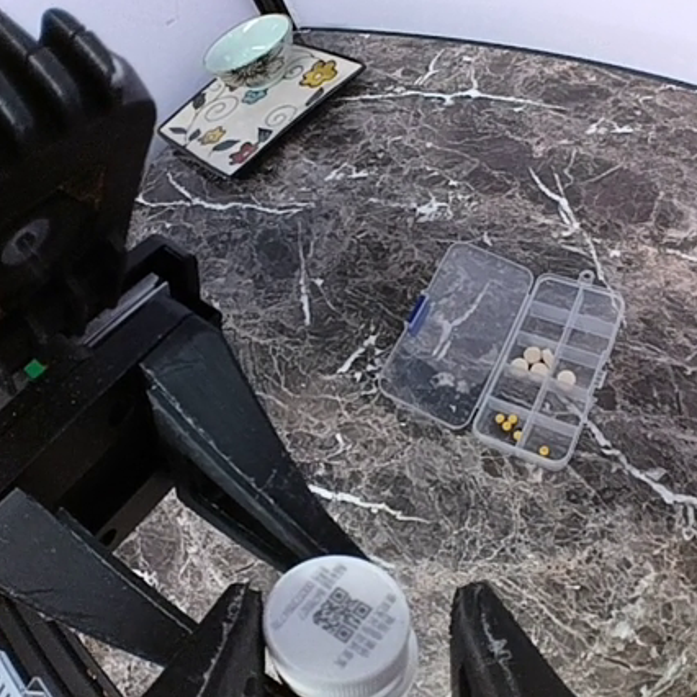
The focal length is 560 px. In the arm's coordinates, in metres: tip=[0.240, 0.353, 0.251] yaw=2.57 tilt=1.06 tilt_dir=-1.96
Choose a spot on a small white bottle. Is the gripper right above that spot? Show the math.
Small white bottle: pixel (339, 627)
Going straight down, the gripper lands at: (356, 610)
Error right in the image ≈ -0.001 m
Error up in the image ≈ -0.004 m
Image right, in the arm's axes = (cos(yaw), sin(yaw)) = (cos(2.57), sin(2.57)) = (-0.841, 0.541)
Image up, in the arm's axes = (-sin(yaw), cos(yaw)) = (-0.541, -0.841)
Move = error right × image right + error up × image up = -0.001 × (-0.841, 0.541) + (-0.004) × (-0.541, -0.841) = (0.003, 0.003) m
New position = tip + move = (0.240, 0.353) + (0.003, 0.003) = (0.243, 0.356) m
Distance to move = √(0.003² + 0.003²) = 0.004 m
Lined up (within 0.02 m)? 0.004 < 0.02, so yes
